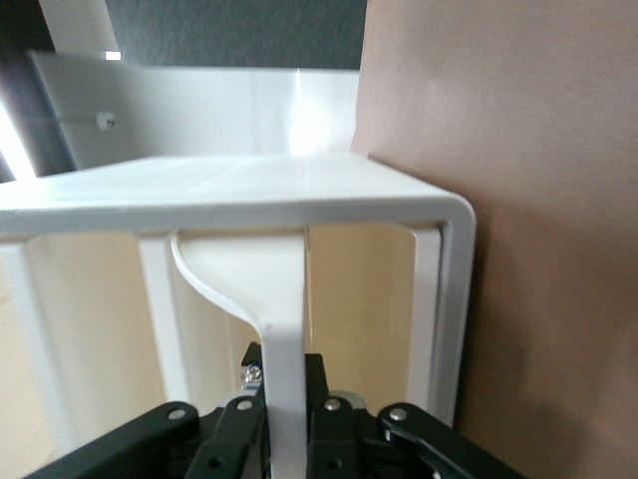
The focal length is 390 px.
nearer to lens (the white drawer at (299, 200) / the spot at (561, 285)) ... spot at (561, 285)
deeper of the spot at (500, 156) and the spot at (59, 285) ... spot at (59, 285)
farther target (the spot at (86, 225), the spot at (570, 115)) ... spot at (86, 225)
